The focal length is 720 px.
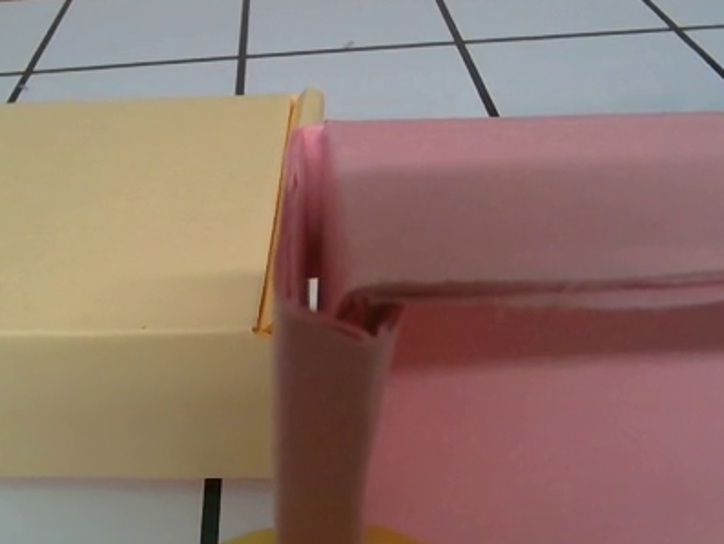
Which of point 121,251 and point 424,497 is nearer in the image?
point 424,497

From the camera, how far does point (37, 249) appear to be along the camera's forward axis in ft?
0.511

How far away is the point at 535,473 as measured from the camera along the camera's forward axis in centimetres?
12.5

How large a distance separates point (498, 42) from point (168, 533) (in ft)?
0.878

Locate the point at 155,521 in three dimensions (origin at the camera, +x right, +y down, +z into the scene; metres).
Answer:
(-0.045, 0.054, 0.151)

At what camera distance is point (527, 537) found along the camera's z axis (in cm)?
12.6

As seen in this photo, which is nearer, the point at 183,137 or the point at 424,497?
the point at 424,497

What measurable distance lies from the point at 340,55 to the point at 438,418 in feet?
0.793

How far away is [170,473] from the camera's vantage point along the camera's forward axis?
0.513 feet

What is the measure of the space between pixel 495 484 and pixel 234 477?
6.1 cm

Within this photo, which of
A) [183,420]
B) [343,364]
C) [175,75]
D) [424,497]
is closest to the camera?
[343,364]

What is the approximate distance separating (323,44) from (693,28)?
0.171m

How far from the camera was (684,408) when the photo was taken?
12.6 centimetres

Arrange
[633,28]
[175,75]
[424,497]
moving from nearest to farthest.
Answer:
[424,497] → [175,75] → [633,28]

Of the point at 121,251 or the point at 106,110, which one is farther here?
the point at 106,110

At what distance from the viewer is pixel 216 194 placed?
0.563 ft

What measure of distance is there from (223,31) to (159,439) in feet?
0.842

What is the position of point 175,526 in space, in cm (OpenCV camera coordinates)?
(-4.0, 5.5, 15.0)

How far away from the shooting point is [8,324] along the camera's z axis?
0.138 meters

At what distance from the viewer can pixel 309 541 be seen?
0.050m

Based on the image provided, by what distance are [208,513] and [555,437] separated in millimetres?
76

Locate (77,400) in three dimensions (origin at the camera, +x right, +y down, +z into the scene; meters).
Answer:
(-0.059, 0.026, 0.144)

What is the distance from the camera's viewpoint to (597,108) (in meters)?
0.289
